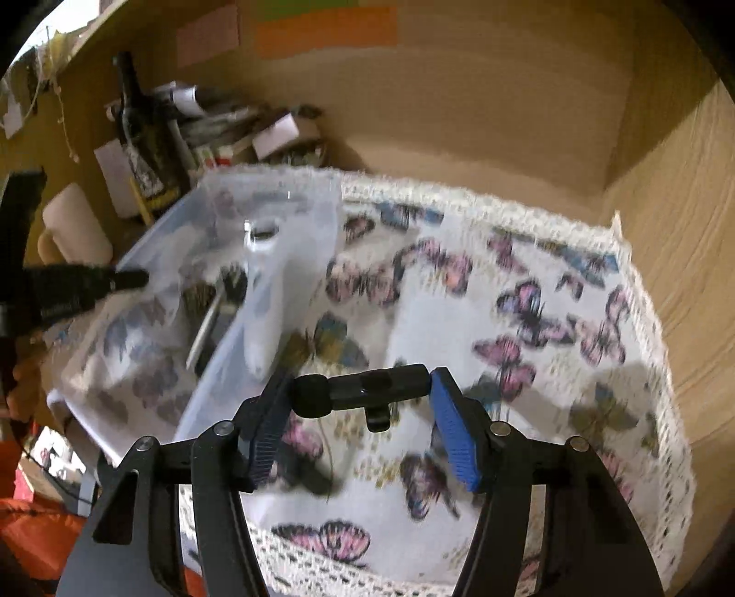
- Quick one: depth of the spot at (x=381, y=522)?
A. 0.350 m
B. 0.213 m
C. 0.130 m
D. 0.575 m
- C. 0.130 m
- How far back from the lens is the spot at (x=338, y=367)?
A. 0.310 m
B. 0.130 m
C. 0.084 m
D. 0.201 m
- D. 0.201 m
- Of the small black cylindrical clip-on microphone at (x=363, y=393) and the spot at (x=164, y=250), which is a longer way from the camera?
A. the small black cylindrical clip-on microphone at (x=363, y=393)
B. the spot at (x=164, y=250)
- B. the spot at (x=164, y=250)
